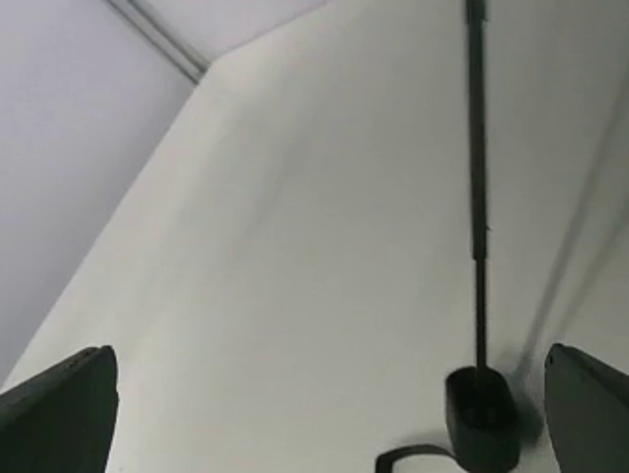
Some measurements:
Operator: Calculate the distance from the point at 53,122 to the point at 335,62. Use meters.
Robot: 0.414 m
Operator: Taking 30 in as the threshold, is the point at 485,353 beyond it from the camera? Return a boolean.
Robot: False
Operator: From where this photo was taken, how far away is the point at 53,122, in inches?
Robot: Close to 37.2 in.
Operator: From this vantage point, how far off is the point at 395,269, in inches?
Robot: Approximately 17.7 in.
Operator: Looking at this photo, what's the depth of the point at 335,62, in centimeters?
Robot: The camera is 72.6 cm from the point at 335,62.
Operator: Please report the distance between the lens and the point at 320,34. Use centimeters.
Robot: 80.2 cm.
